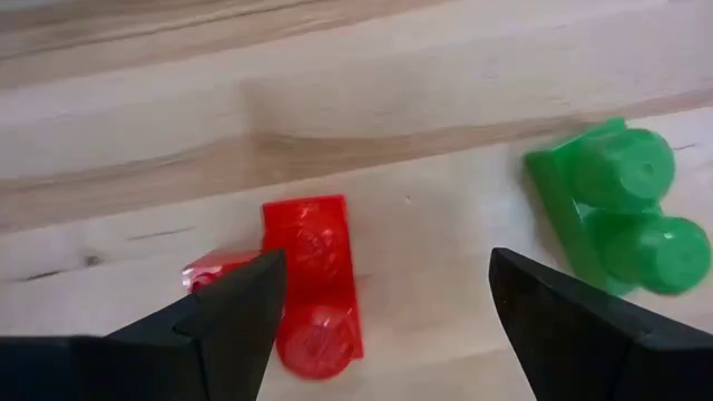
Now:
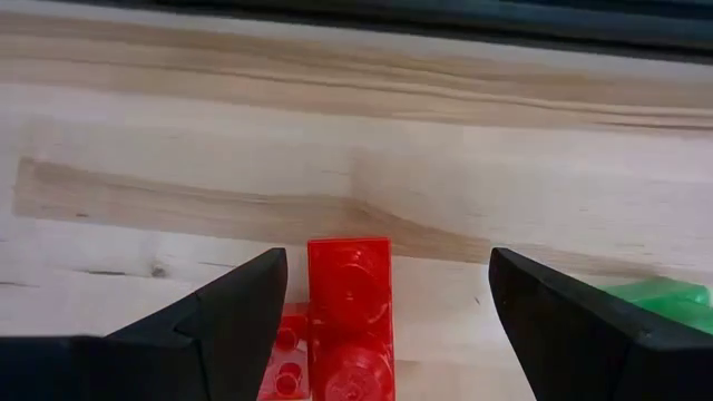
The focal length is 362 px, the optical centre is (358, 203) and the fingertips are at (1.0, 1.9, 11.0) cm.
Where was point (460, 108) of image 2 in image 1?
[340, 9]
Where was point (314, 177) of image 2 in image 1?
[214, 122]
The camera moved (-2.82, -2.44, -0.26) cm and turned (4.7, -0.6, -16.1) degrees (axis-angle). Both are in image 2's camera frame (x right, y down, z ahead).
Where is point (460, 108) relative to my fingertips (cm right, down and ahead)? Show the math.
In image 1: (340, 9)
Lens distortion: small
Corrected for the turn = (340, 9) rotated by (-4.7, 0.6, 16.1) degrees = (393, 48)
Parallax in x = 393 - 460 = -67 px
Pixels from centre = 393 - 358 = 35 px
Depth = (focal length * move right - pixels from centre * move ahead) / parallax = (362 * (-2.82) - 35 * (-0.26)) / (-67) = (-1020.84 - (-9.1)) / (-67) = -1011.74 / (-67) = 15.1 cm
Right of the camera = (x - centre x) * depth / focal length = (460 - 358) * 15.1 / 362 = 4.3 cm
Down from the camera = (y - centre y) * depth / focal length = (108 - 203) * 15.1 / 362 = -4.0 cm
Offset = (right, down, depth) - fingertips = (4.3, -4.0, 15.1) - (1.0, 1.9, 11.0) = (3.3, -5.9, 4.1) cm
Would closing now pinch that exact spot? no
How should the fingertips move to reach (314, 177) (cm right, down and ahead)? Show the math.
In image 1: (214, 122)
Lens distortion: small
Corrected for the turn = (214, 122) rotated by (-4.7, 0.6, 16.1) degrees = (244, 117)
Parallax in x = 244 - 314 = -70 px
Pixels from centre = 244 - 358 = -114 px
Depth = (focal length * move right - pixels from centre * move ahead) / parallax = (362 * (-2.82) - (-114) * (-0.26)) / (-70) = (-1020.84 - 29.64) / (-70) = -1050.48 / (-70) = 15.0 cm
Right of the camera = (x - centre x) * depth / focal length = (314 - 358) * 15.0 / 362 = -1.8 cm
Down from the camera = (y - centre y) * depth / focal length = (177 - 203) * 15.0 / 362 = -1.1 cm
Offset = (right, down, depth) - fingertips = (-1.8, -1.1, 15.0) - (1.0, 1.9, 11.0) = (-2.8, -3.0, 4.0) cm
Would closing now pinch that exact spot? no
